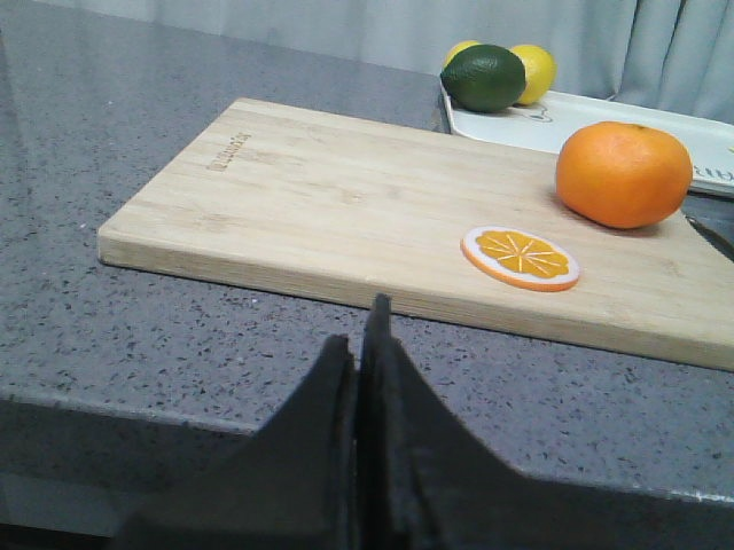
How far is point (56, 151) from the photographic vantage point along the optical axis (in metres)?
0.347

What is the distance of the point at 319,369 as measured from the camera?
4.21 inches

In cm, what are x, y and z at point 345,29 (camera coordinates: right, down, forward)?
(-2.9, -28.6, 73.3)

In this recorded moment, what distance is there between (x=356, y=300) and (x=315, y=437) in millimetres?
173

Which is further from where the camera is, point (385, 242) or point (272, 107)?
point (272, 107)

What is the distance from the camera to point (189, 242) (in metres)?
0.249

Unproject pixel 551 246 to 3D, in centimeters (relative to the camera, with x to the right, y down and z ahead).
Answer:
(9.6, -0.1, 29.6)

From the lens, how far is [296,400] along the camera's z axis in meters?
0.093

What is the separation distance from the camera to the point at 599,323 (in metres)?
0.251

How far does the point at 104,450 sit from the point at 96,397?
0.059 feet

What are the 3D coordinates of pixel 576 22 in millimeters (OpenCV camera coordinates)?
(263, -288, 717)

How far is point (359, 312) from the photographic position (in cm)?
25.0

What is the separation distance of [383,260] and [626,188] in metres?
0.155

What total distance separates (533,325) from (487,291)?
25 millimetres

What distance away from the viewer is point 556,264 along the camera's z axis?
0.912ft

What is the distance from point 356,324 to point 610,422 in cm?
10.6

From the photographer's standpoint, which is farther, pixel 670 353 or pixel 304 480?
pixel 670 353

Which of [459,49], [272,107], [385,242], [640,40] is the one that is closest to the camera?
[385,242]

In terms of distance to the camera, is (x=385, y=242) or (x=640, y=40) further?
(x=640, y=40)

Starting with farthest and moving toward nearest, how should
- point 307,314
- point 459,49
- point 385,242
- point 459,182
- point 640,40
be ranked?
point 640,40, point 459,49, point 459,182, point 385,242, point 307,314

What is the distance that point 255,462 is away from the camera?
0.071 m

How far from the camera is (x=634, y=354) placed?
10.17 inches

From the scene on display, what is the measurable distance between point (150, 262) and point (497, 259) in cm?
16.0
